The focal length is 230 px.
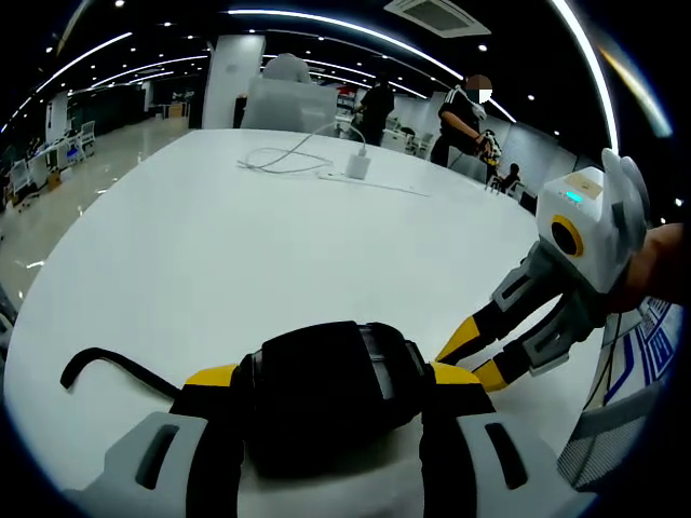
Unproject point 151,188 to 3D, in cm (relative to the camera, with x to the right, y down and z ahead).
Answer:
(-32.6, -12.8, 27.9)

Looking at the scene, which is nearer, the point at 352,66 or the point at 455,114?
the point at 455,114

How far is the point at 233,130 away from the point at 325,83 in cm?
572.8

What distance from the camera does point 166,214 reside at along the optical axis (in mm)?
238

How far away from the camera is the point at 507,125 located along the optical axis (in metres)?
3.983

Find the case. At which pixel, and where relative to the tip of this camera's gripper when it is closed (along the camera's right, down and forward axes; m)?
(325, 394), offset (-0.008, -0.016, -0.051)

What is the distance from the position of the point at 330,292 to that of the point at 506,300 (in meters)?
0.153

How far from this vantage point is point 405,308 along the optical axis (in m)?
0.217

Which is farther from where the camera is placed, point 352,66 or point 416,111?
point 416,111

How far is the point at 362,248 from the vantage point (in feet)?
0.911

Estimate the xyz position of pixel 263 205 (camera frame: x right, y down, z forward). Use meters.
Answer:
(-0.108, -0.081, 0.305)

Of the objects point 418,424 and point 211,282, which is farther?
point 211,282

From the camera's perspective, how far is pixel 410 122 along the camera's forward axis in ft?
17.055

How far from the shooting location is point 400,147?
307.6cm

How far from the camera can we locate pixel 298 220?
0.959ft

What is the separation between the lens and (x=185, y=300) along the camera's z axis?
0.520ft

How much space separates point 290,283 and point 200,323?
0.296ft

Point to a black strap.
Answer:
[96,353]

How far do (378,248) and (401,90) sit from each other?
6.802 metres
